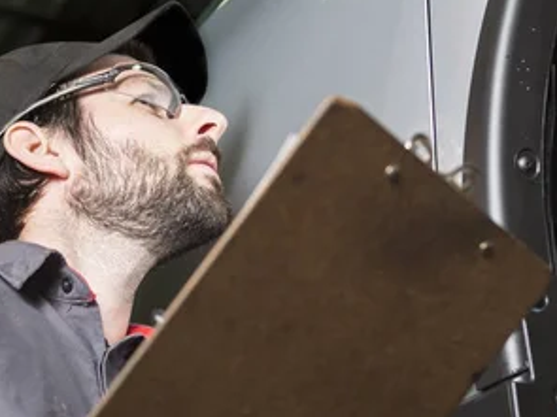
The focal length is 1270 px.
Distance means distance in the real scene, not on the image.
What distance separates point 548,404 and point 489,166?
216 mm

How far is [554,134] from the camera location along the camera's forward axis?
123 cm

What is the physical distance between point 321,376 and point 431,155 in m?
0.29

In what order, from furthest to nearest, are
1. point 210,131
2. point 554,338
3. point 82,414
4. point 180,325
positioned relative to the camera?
point 210,131
point 82,414
point 554,338
point 180,325

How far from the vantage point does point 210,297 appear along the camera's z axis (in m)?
0.90

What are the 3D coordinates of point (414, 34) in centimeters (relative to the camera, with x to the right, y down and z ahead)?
(14, -18, 130)

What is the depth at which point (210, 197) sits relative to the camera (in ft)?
5.69

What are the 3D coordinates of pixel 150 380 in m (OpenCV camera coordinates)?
(-0.09, 0.12, 0.89)

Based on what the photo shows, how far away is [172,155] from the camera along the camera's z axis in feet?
5.93

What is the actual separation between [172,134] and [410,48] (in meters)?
0.61

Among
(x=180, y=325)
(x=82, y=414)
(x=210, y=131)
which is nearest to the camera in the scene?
(x=180, y=325)

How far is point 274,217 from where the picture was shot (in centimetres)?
90

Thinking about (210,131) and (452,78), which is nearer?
(452,78)

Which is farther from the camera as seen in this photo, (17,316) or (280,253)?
(17,316)

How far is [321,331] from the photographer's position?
942 mm

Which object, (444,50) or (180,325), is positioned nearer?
(180,325)

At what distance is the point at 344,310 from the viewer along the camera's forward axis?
37.1 inches

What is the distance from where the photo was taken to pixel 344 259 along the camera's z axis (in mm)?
932

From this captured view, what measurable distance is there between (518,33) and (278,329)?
0.43 metres

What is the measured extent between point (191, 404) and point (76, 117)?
3.62 ft

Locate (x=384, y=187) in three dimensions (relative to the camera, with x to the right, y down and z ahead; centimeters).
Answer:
(8, -1, 92)

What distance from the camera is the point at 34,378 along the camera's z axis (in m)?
1.35

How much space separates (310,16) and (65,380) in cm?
52
